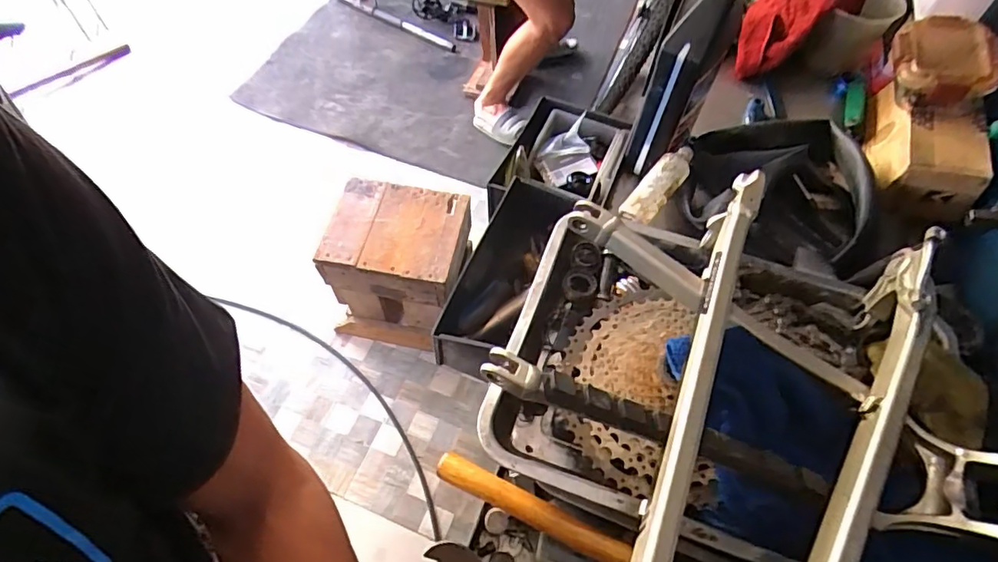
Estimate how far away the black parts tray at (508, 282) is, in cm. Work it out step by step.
Edge pixels: (544, 184), (452, 369)
True size ≈ 32.8 cm
Apparent size = sqrt((544 - 452)^2 + (369 - 184)^2) = 207 px
Focal length ≈ 530 px
Distance from the camera = focal length * true size / apparent size = 530 * 32.8 / 207 = 84.0 cm
